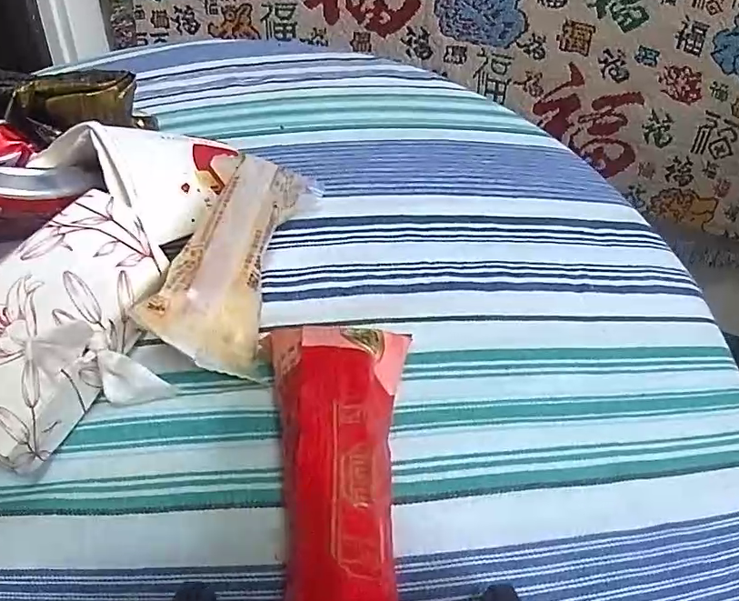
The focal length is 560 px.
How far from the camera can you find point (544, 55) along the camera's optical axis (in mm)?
515

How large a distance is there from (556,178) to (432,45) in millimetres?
342

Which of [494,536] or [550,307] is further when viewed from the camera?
[550,307]

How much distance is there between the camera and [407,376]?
0.528ft

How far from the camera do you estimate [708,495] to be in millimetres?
137

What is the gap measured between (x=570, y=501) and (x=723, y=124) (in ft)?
1.815

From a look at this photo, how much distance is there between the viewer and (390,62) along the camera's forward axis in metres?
0.365

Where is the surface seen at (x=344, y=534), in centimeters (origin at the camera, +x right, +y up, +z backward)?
(-0.5, -4.6, -10.5)

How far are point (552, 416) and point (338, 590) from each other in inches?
3.41

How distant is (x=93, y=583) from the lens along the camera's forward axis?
0.110 m

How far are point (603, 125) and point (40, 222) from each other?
1.797ft

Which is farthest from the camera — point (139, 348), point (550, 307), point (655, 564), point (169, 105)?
point (169, 105)

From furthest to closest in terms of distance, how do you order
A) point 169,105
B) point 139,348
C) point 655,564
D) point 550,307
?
point 169,105
point 550,307
point 139,348
point 655,564

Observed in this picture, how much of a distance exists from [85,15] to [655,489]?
0.690m

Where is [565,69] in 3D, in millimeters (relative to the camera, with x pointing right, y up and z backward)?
(198, 248, -519)

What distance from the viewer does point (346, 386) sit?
0.133m

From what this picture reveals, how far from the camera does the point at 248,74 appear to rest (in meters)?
0.344

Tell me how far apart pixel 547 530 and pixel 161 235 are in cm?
14.9

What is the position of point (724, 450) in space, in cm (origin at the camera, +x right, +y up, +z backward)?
(11.5, -4.1, -14.9)

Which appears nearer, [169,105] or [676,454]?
[676,454]

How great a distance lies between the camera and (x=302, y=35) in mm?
552

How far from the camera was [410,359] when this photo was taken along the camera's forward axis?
0.167m

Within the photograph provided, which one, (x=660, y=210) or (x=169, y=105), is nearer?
(x=169, y=105)
